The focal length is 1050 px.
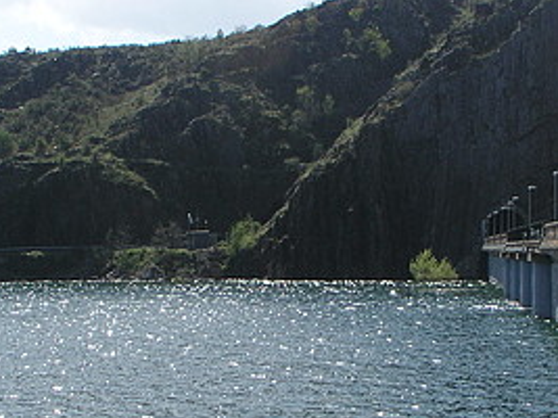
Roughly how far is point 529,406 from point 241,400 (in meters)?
11.3

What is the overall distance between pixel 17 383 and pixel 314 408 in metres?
17.0

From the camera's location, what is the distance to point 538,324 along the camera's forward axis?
2911 inches

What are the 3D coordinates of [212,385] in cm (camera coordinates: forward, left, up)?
(4595, 296, -784)

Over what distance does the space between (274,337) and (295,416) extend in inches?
1226

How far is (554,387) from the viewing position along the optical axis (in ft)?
138

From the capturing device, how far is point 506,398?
39926 millimetres

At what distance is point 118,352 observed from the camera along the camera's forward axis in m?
62.0

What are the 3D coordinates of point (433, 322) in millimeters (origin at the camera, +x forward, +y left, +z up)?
(76607, -11381, -8418)

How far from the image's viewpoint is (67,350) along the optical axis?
64.0 meters

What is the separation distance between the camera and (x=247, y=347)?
2452 inches

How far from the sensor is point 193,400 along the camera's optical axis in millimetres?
41795

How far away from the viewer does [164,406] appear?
133ft

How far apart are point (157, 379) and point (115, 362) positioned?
846 centimetres

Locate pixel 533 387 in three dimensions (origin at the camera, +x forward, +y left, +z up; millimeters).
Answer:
(42391, -10445, -7330)

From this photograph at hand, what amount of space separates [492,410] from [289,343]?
2743 centimetres

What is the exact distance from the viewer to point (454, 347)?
58.7 m

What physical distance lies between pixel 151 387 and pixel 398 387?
10.9 m
